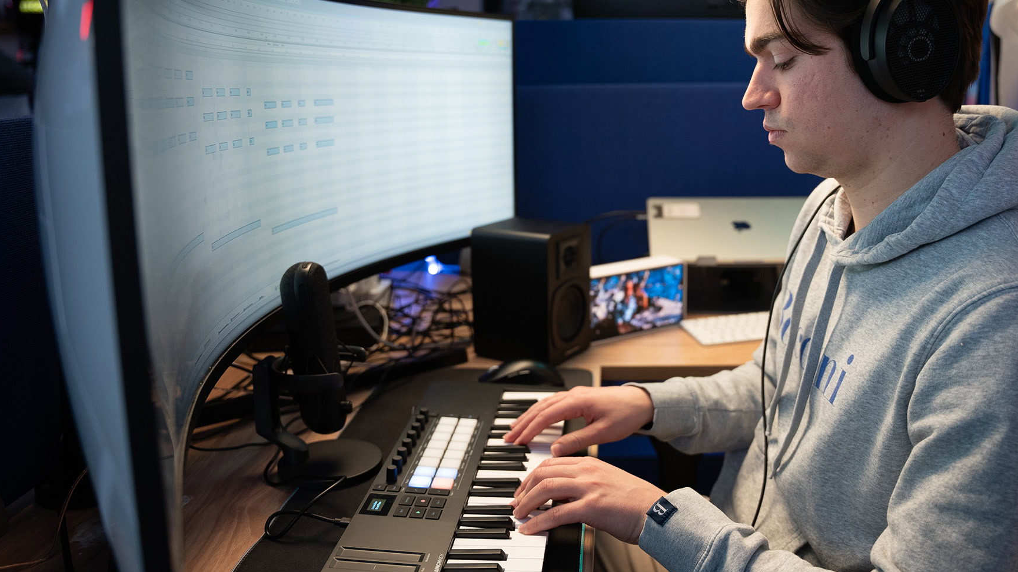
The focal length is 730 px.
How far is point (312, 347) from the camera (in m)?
0.787
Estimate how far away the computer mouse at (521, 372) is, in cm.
105.1
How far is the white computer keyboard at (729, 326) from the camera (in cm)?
129.4
